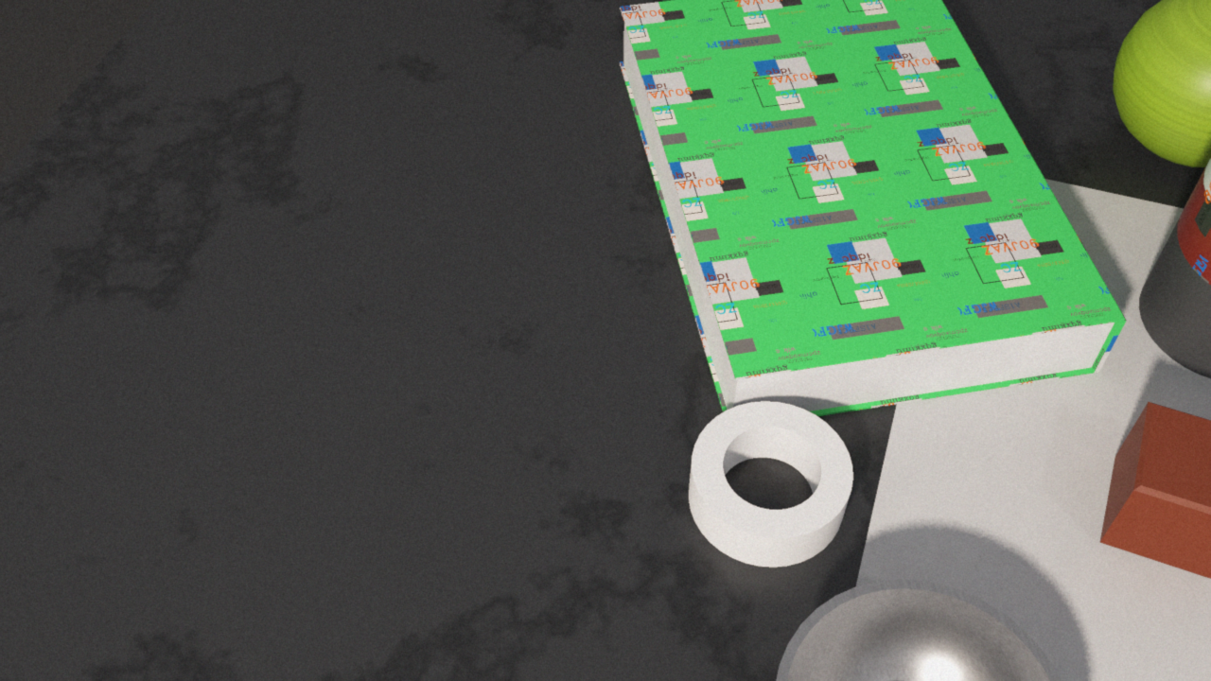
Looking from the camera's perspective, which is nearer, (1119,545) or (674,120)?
(1119,545)

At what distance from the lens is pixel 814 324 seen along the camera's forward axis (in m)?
0.42

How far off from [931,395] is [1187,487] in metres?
0.09

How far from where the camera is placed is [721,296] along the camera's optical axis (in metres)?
0.43

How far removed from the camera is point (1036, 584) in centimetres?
39.2

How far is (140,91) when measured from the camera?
0.54 meters

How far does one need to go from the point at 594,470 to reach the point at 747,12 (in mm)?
223

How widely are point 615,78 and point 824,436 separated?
216 mm

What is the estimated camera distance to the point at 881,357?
0.41m

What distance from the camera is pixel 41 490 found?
415 mm

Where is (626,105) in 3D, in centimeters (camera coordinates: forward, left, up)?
(53.5, -0.9, 10.3)

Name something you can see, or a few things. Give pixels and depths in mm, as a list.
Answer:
- book (855, 205): 453 mm

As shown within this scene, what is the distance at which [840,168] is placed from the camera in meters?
0.47

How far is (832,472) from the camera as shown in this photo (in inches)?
15.60

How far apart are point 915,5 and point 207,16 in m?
0.32

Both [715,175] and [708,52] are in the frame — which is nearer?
[715,175]

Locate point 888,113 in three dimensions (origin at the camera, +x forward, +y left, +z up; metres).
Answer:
(0.484, -0.112, 0.090)

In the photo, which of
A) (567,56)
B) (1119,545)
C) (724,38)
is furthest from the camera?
(567,56)
